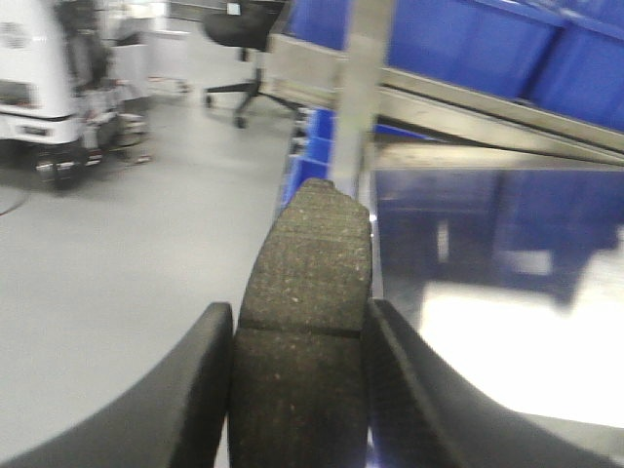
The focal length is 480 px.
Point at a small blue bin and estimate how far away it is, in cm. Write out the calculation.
Pixel: (579, 85)
Edges: (575, 116), (606, 24)
Size in the image = sqrt((606 - 575)^2 + (116 - 24)^2) = 97 px
Real size: about 16.8 cm
Depth = focal length * real size / size in the image = 480 * 16.8 / 97 = 83.1 cm
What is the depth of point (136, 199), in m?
2.043
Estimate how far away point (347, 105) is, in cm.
82.1
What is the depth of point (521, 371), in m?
0.411
